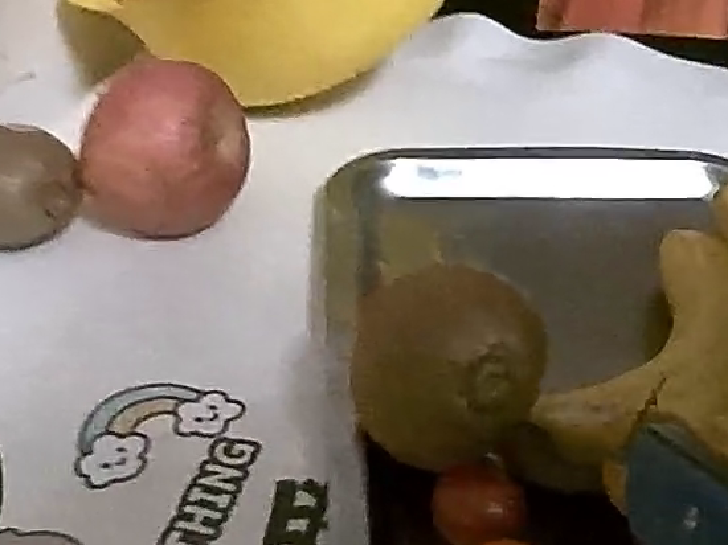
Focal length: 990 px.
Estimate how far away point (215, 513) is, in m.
0.267
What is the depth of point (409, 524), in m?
0.260
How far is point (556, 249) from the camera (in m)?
0.399
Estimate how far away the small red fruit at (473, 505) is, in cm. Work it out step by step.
Physical span ~ 2.5 cm
Opposite edges: (432, 515), (523, 494)
Span in the image = sqrt((523 - 432)**2 + (515 - 494)**2) = 93 px
Distance = focal length * physical span / span in the image = 990 * 2.5 / 93 = 26.6 cm
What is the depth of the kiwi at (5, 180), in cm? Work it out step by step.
Physical span ~ 5.1 cm
Opposite edges: (5, 125), (5, 251)
Span in the image = 251 - 125 = 126 px
Distance = focal length * physical span / span in the image = 990 * 5.1 / 126 = 40.1 cm
